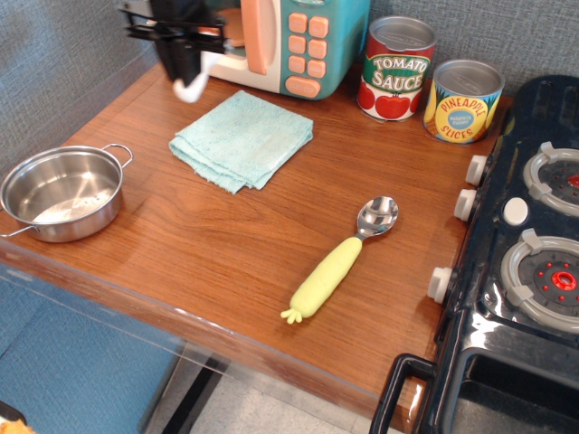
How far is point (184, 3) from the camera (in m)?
0.446
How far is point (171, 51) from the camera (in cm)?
48.4
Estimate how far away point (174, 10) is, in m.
0.444
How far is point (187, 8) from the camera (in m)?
0.452
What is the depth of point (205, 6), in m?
0.467
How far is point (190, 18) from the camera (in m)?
0.456
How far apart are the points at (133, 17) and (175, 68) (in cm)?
5.5
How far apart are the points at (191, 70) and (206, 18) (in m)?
0.049
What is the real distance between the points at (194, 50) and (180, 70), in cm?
4.5
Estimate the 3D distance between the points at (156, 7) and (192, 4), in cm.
2.9
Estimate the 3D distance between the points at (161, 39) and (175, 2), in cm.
4.4
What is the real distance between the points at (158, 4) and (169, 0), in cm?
1.3
